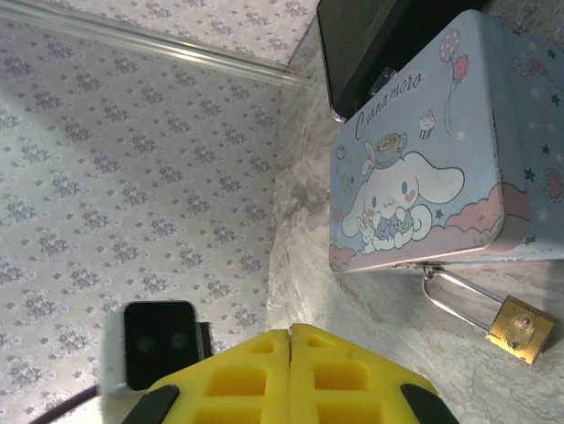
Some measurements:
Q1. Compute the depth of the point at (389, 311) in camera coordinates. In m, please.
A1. 0.340 metres

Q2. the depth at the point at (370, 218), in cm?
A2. 25.6 centimetres

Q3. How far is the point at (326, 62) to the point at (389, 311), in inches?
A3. 10.7 inches

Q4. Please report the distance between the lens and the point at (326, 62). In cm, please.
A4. 39.6 centimetres

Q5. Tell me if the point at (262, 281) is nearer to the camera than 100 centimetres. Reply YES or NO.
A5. YES

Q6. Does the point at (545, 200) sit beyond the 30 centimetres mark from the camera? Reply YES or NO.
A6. NO

